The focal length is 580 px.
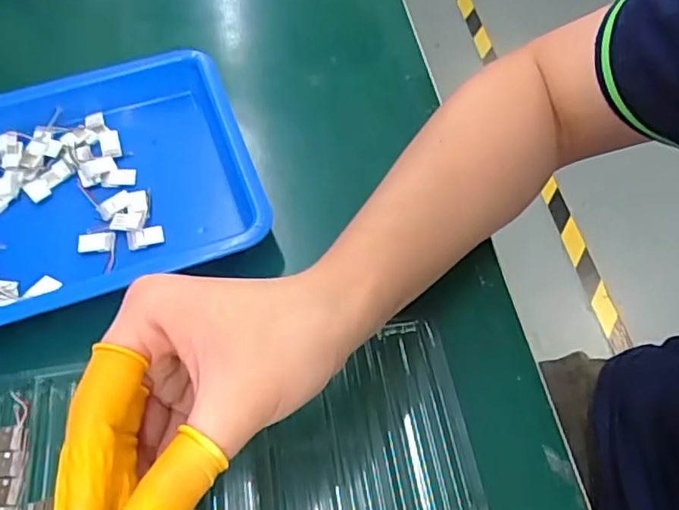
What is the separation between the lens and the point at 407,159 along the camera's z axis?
293 mm

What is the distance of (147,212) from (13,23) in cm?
31.4

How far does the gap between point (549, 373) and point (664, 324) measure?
0.777 metres

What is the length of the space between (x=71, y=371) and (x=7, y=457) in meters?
0.048

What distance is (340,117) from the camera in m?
0.402

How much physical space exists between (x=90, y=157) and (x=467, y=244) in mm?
242

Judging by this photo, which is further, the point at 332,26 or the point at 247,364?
the point at 332,26

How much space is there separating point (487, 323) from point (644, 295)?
0.997 m

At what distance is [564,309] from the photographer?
1190mm

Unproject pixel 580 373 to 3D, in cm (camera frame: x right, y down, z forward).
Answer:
(20.1, 10.0, 48.3)

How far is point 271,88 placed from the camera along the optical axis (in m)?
0.414

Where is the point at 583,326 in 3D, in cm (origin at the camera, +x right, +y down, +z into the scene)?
(49.5, 14.7, 117.8)

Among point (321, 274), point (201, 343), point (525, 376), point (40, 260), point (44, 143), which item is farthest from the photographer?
point (44, 143)

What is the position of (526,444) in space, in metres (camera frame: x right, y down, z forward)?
(0.090, 0.091, 0.275)

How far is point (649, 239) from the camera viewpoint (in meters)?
1.163

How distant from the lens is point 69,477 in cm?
17.1

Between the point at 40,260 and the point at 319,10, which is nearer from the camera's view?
the point at 40,260

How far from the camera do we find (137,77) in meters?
0.392

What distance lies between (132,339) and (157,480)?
0.149 ft

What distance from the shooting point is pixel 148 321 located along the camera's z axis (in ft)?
0.630

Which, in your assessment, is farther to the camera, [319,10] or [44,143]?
[319,10]

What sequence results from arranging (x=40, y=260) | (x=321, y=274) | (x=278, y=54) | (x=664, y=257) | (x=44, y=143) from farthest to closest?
1. (x=664, y=257)
2. (x=278, y=54)
3. (x=44, y=143)
4. (x=40, y=260)
5. (x=321, y=274)

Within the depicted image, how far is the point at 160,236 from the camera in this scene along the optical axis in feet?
1.117
